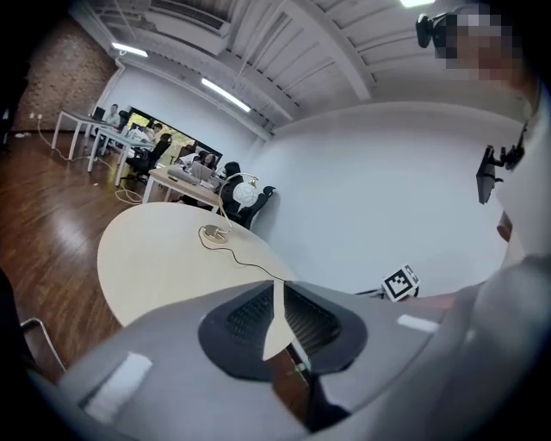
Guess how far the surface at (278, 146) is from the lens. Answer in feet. 8.2ft
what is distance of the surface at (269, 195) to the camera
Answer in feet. 6.1ft
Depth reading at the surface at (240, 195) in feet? 1.9ft
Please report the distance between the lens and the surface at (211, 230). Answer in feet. 2.1ft
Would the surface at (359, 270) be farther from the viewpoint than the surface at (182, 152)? nope
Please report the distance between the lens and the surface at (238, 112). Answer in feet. 8.6ft
